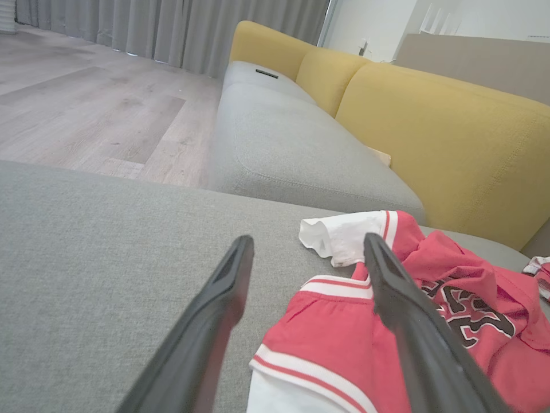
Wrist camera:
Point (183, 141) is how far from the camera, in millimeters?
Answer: 1514
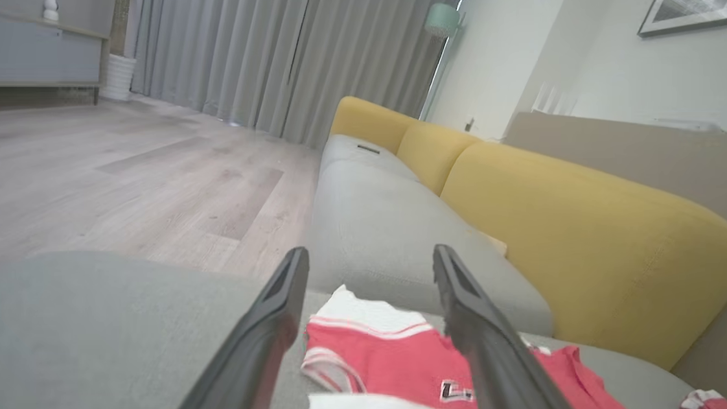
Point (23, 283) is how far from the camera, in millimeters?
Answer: 290
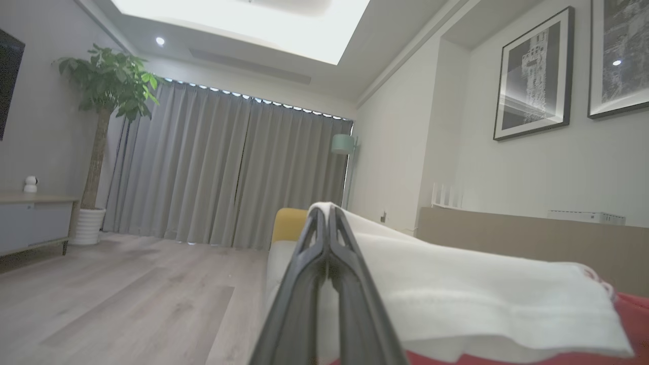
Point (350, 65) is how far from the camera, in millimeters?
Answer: 2796
